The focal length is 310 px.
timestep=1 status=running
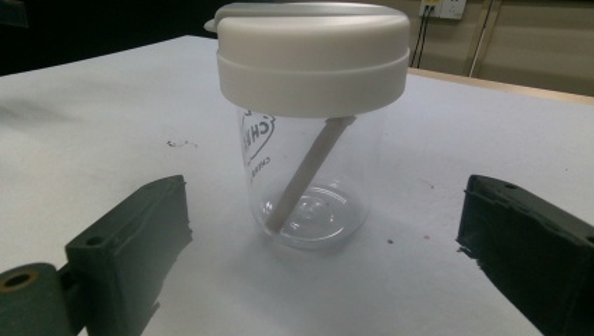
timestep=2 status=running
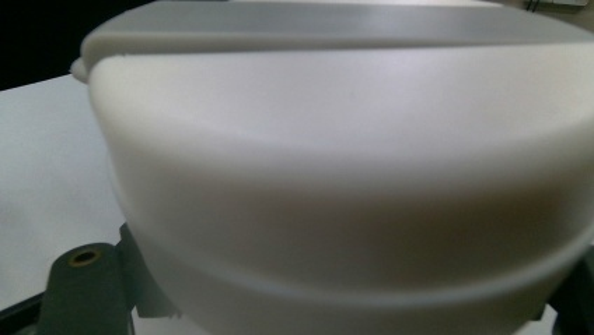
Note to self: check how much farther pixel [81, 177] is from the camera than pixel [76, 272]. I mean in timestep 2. Around 0.148 m, I think.
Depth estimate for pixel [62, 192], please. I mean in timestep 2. It's 0.186 m away.
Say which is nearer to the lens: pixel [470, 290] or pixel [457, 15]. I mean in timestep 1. Pretty sure it's pixel [470, 290].
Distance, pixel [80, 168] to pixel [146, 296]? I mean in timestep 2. That's roughly 0.188 m.
